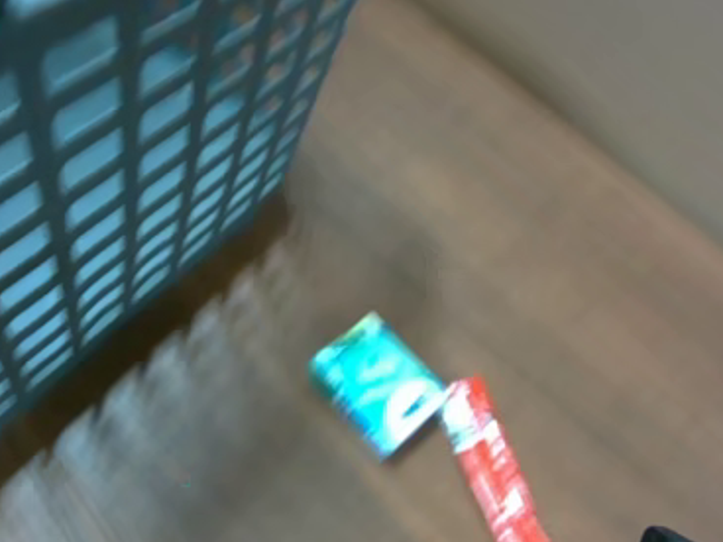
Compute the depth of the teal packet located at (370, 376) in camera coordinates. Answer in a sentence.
Seen from the camera, the teal packet located at (370, 376) lies at a depth of 38.4cm.
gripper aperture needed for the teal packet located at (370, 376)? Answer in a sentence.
The teal packet located at (370, 376) is roughly 7.2cm across.
